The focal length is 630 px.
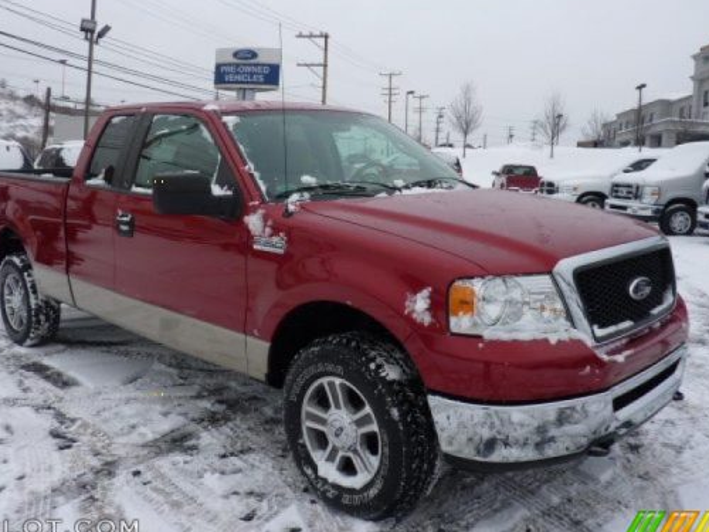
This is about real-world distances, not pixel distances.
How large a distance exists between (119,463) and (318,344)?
4.32ft

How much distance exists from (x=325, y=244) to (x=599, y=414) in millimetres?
1303

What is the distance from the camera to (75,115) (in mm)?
60777

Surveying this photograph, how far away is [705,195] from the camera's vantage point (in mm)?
12439

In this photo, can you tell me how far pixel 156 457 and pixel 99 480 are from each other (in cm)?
33

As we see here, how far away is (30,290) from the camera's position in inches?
199

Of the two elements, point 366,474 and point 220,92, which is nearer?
point 366,474

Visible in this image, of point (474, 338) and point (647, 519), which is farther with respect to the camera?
point (647, 519)

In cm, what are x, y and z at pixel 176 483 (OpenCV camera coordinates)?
(-89, 108, 316)

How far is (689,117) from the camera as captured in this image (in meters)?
72.8

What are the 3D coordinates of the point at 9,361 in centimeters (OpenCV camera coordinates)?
(-272, 75, 489)

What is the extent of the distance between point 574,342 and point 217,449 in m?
2.02

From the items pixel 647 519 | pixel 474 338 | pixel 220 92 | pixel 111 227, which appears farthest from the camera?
pixel 220 92

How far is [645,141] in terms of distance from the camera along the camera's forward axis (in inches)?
2699

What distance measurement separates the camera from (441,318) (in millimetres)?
2497

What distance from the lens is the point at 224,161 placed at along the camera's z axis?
3405mm

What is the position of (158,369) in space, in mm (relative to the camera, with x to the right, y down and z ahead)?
(-1478, 778, 4736)

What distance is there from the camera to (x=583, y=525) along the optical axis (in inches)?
116

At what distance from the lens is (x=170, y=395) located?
426 cm

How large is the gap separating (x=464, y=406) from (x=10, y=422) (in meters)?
2.83

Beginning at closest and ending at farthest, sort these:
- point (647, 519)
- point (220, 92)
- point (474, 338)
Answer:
1. point (474, 338)
2. point (647, 519)
3. point (220, 92)

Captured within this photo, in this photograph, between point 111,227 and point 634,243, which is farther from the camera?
point 111,227

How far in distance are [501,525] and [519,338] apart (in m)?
0.99
